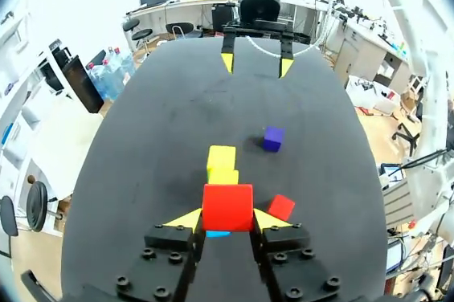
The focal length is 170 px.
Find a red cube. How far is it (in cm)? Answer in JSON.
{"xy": [227, 211], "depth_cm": 9.7}
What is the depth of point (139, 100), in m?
0.396
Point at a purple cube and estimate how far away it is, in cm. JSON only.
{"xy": [273, 136], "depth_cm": 28.6}
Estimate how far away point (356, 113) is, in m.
0.355
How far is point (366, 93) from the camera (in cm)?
128.4
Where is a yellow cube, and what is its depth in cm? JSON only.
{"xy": [223, 176], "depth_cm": 18.5}
